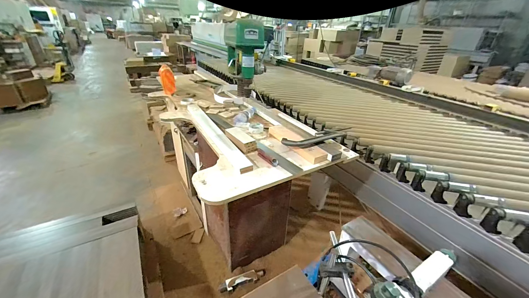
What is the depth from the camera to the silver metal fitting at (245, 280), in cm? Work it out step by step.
Edge pixels: (219, 289), (265, 271)
Physical span across the view ≈ 33.4 cm
Span in pixels = √((265 - 219)² + (289 - 271)²) = 49 px
Focal length ≈ 220 px
Depth = focal length × physical span / span in pixels = 220 × 33.4 / 49 = 150.0 cm
